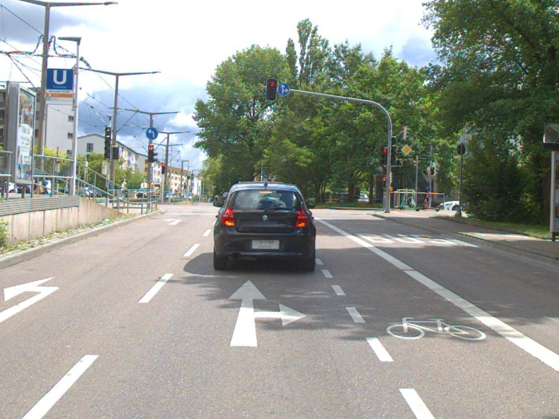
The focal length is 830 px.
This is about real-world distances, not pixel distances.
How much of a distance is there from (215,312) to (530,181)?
25.6 m

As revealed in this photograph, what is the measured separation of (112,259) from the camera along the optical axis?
1549 cm

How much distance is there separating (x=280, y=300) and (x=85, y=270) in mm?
4194

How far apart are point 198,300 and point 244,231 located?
282 cm

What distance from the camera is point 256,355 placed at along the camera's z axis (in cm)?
744

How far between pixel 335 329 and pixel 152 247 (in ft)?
33.1

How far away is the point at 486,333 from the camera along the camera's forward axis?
8511 mm

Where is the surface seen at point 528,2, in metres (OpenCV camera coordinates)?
(7.33, -5.79, 24.22)

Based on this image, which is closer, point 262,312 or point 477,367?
point 477,367

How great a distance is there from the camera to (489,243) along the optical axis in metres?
20.5

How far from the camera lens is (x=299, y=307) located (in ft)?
33.1

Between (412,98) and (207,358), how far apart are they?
63.8 meters

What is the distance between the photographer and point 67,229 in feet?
67.9

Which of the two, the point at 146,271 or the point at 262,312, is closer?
the point at 262,312

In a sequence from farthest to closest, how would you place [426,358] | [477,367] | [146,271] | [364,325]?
[146,271] > [364,325] > [426,358] > [477,367]

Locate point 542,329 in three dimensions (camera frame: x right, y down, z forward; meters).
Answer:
(2.78, 1.21, 8.81)

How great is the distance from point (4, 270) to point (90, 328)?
551cm

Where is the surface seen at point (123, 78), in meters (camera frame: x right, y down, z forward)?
(-12.10, -9.72, 64.36)

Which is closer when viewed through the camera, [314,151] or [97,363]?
[97,363]

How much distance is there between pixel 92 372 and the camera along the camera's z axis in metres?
6.61

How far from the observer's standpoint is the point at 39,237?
705 inches

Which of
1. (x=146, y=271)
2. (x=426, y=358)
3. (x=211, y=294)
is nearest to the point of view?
(x=426, y=358)

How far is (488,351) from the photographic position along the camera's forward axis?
764cm
